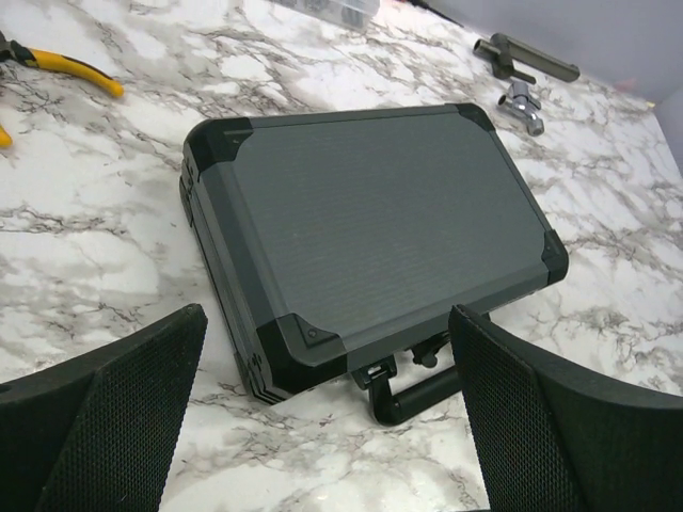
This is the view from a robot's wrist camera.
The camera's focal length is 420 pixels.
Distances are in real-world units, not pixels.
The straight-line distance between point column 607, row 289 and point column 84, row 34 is 70 centimetres.
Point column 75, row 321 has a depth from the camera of 31 centimetres.
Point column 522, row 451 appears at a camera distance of 9 centimetres.
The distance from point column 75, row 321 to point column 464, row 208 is 33 centimetres.
